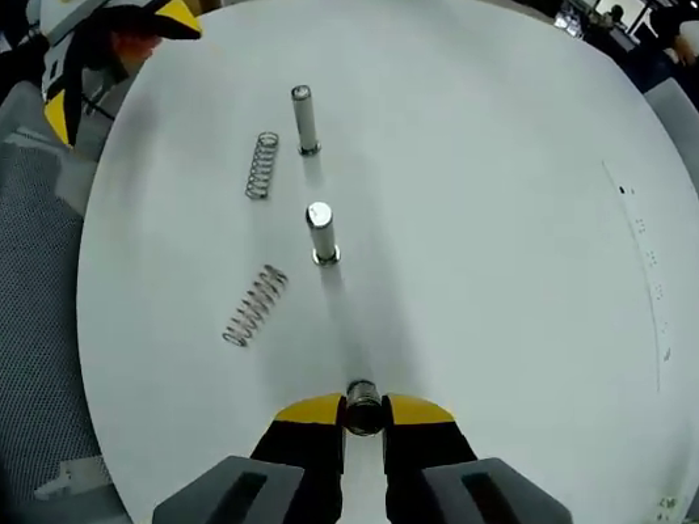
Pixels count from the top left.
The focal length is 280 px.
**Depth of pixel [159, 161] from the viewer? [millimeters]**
about 191 millimeters

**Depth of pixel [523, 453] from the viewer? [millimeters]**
about 128 millimeters

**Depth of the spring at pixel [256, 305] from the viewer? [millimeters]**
about 157 millimeters

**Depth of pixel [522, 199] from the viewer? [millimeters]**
about 185 millimeters

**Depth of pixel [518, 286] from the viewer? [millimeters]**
about 164 millimeters

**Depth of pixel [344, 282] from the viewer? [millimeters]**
about 163 millimeters

